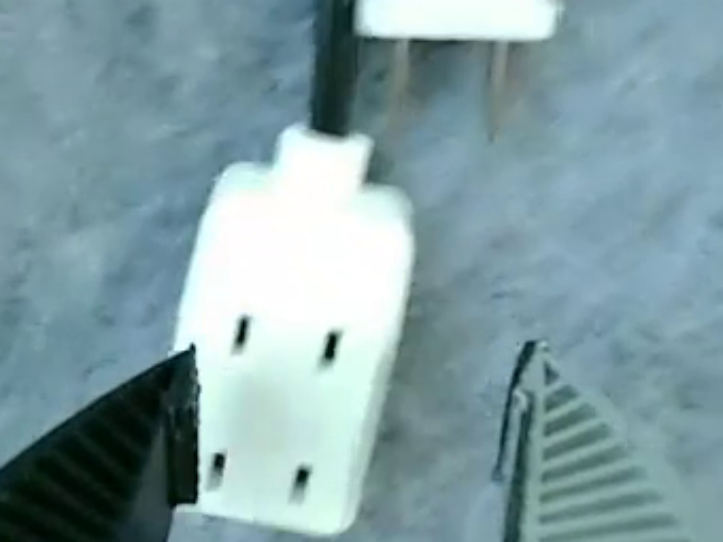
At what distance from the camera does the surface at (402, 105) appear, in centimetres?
roughly 13.4 centimetres
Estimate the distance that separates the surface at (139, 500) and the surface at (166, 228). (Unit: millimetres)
roughly 50 millimetres
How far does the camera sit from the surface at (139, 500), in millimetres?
roughly 103 millimetres
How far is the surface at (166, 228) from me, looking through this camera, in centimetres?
roughly 14.1 centimetres
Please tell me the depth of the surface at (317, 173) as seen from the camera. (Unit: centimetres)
roughly 12.2 centimetres
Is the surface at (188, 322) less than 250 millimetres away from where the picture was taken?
yes
